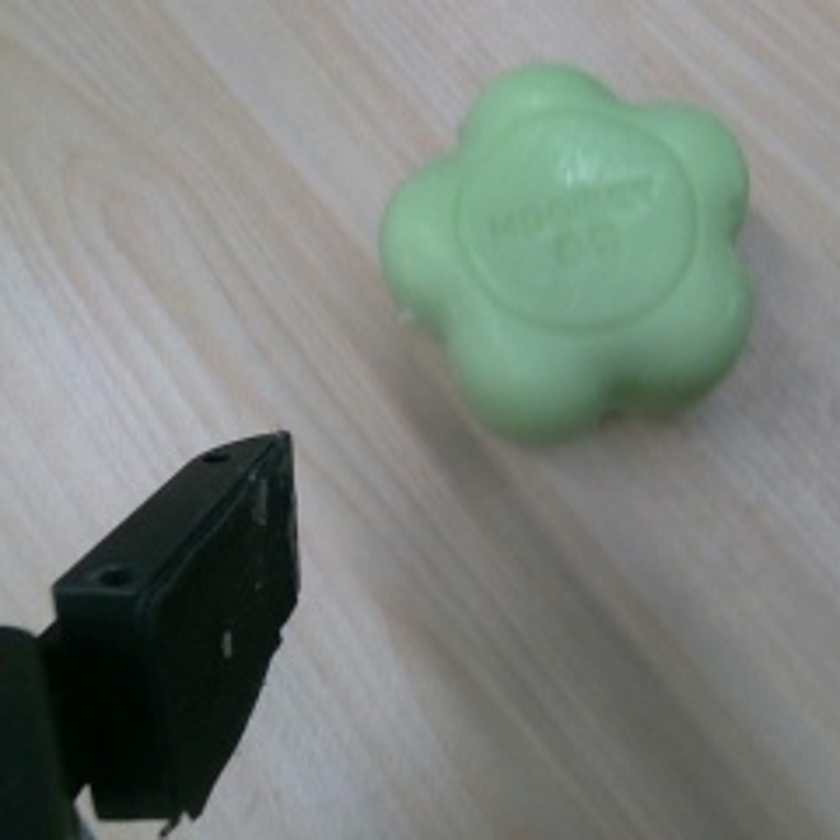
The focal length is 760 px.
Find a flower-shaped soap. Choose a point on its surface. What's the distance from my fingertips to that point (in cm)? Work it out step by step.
Where the fingertips would meet: at (562, 463), depth ≈ 11.2 cm
Flower-shaped soap: at (561, 267), depth ≈ 11.8 cm
Forward = object depth - fingertip depth = 11.8 - 11.2 = 0.6 cm
Right of the fingertips ≈ 0.0 cm
Down from the fingertips ≈ -3.0 cm
Total distance = √(forward² + right² + down²) = √(0.6² + 0.0² + (-3.0)²) = 3.1 cm
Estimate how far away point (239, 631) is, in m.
0.08
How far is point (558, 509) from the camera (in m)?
0.15
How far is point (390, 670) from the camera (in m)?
0.14
